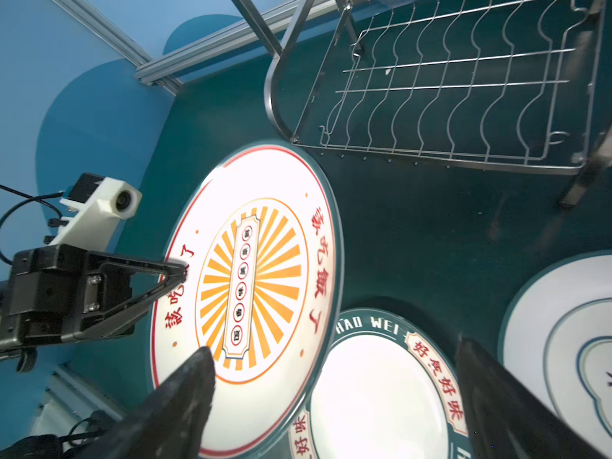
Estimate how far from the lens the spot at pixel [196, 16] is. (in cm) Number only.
58.0
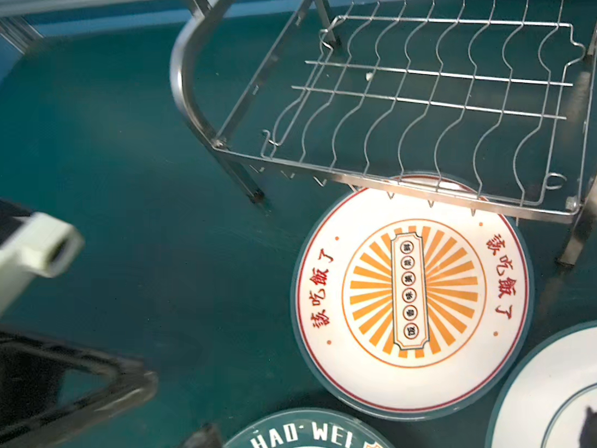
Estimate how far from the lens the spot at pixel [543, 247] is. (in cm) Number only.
27.4
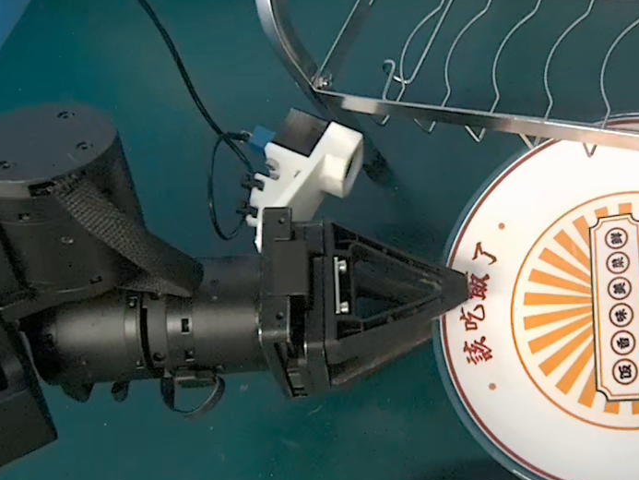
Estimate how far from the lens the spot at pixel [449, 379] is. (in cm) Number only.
32.3
